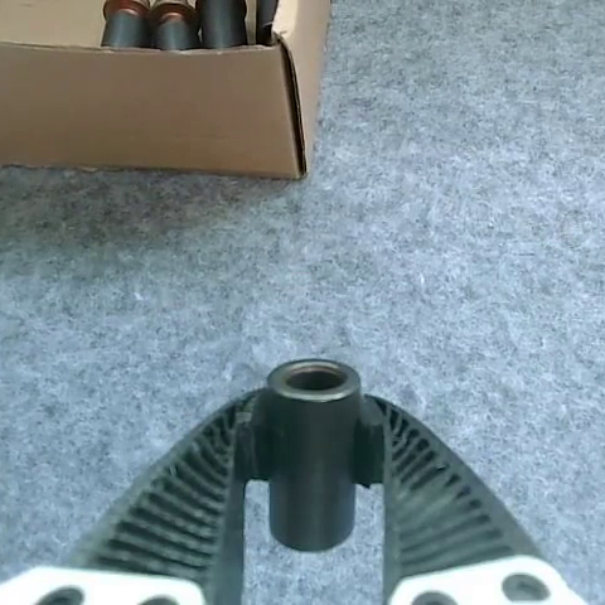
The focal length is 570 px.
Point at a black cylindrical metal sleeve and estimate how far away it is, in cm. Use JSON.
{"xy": [309, 406], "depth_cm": 10.6}
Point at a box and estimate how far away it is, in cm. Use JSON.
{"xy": [57, 100], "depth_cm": 17.0}
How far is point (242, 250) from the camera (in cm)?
20.5
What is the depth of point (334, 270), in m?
0.201
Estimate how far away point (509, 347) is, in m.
0.190
